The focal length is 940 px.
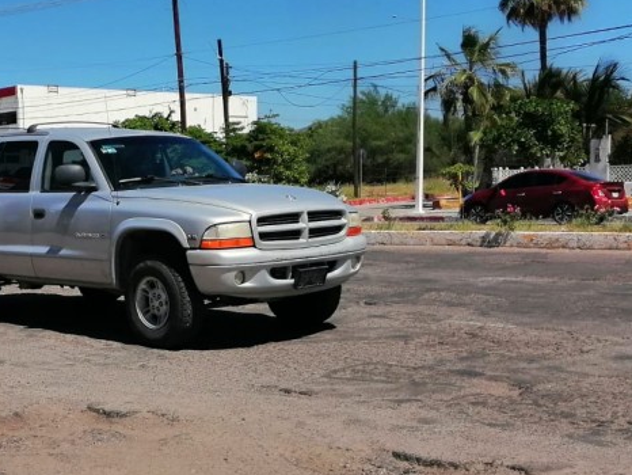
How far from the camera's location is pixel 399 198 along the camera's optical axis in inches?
2095

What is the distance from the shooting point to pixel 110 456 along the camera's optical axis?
16.7ft

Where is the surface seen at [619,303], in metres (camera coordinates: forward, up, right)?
(10.20, -0.72, 3.29)

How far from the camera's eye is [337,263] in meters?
8.14

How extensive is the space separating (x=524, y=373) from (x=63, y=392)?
3327 mm

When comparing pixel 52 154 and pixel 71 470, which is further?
pixel 52 154

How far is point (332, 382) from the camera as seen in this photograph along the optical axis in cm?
674

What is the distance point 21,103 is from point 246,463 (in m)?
65.5

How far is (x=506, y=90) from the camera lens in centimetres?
4580

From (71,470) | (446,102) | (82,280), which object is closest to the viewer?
(71,470)

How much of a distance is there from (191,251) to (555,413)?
313 centimetres

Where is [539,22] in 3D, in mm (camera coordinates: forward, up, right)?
(45526, 10349, 10741)

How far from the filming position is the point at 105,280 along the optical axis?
826cm

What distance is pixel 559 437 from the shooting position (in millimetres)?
5310

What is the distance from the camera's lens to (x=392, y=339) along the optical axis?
828 cm

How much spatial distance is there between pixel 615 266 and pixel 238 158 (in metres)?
21.2

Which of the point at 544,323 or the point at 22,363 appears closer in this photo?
the point at 22,363

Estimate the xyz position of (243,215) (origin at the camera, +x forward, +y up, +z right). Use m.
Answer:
(7.47, 0.18, -0.58)

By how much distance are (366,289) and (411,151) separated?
205 feet

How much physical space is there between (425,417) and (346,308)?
4.41 m

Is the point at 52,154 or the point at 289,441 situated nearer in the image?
the point at 289,441

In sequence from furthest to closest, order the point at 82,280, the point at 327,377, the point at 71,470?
the point at 82,280 → the point at 327,377 → the point at 71,470

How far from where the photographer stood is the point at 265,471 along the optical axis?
15.8 feet
